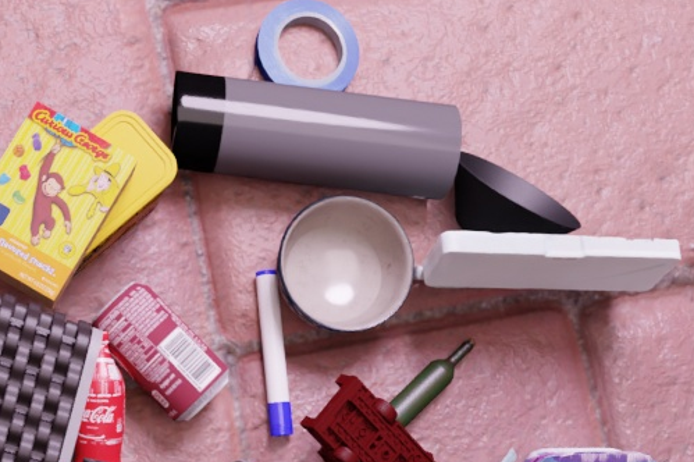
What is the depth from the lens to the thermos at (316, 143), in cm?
108.9
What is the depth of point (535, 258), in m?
1.043
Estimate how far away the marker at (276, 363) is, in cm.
109.2
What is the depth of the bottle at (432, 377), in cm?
110.0
